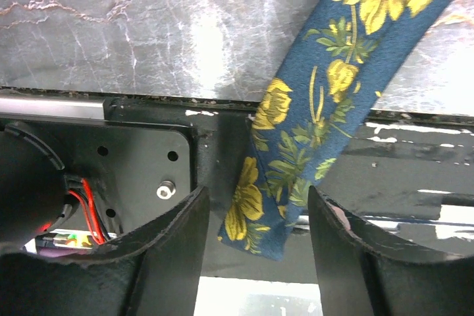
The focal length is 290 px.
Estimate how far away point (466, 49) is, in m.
0.146
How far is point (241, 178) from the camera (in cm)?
15.8
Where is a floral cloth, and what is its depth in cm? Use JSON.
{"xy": [357, 39], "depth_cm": 13.4}
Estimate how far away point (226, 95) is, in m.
0.157
